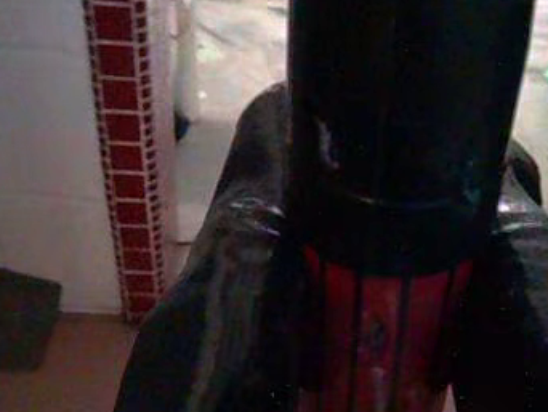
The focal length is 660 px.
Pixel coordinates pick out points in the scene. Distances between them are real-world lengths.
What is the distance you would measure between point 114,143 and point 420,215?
2.723 feet

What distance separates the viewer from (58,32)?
2.515 ft

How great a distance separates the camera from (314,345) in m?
0.076

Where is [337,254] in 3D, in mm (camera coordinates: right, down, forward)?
(7, 5, 68)

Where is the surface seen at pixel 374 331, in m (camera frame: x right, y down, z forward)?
(0.011, 0.013, 0.071)

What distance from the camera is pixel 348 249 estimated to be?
0.067 meters

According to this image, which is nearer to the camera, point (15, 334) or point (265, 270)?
point (265, 270)

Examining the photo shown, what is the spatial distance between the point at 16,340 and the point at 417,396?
1027mm

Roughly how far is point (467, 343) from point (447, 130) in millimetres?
32

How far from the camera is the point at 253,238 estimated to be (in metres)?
0.069

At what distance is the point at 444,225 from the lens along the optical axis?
6.4cm

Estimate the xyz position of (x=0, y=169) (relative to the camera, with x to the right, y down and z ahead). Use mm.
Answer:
(-366, -52, 908)

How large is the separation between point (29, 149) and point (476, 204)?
89.0 centimetres

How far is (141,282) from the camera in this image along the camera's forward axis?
1.021 m

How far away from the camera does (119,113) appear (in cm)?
82.8

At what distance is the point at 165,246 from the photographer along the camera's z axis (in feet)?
3.347

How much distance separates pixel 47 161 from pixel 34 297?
0.802 ft

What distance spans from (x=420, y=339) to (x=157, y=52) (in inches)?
32.20

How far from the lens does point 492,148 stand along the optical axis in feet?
0.209
